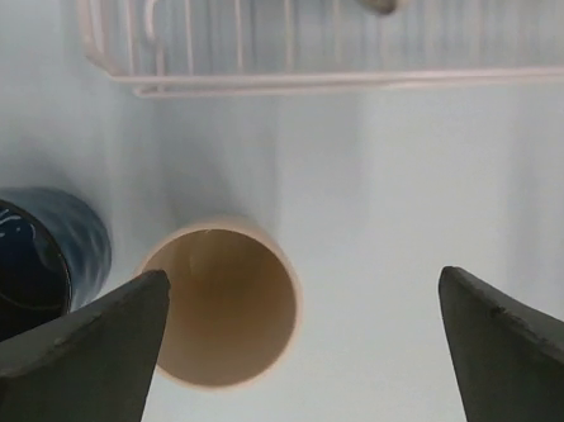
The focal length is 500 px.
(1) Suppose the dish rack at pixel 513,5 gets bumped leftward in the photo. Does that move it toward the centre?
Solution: Yes.
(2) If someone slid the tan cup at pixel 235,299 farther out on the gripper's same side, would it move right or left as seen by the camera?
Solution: Left.
